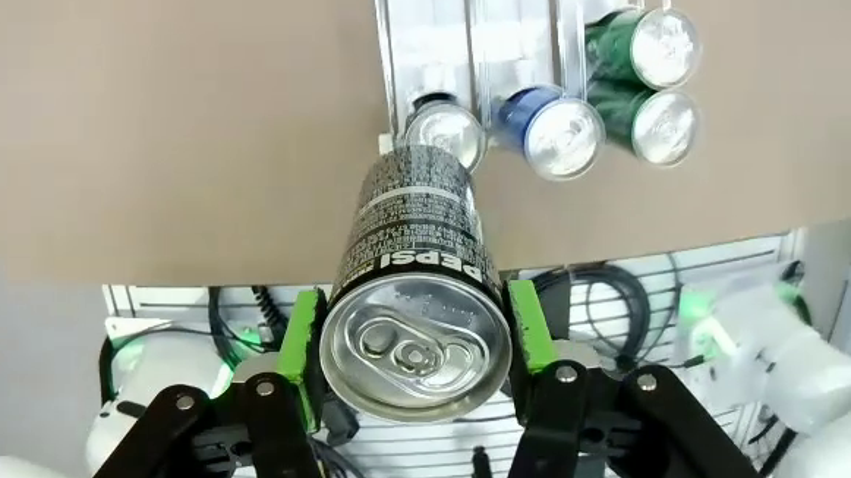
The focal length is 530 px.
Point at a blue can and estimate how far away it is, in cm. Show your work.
Position in the image: (555, 129)
Edges: (526, 157), (576, 98)
Span in the image = sqrt((576 - 526)**2 + (157 - 98)**2) = 77 px
Real span ~ 4.9 cm
Distance from the camera = focal length * real span / span in the image = 530 * 4.9 / 77 = 33.7 cm
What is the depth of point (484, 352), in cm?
12.6
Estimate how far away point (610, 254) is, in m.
0.489
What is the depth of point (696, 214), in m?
0.476
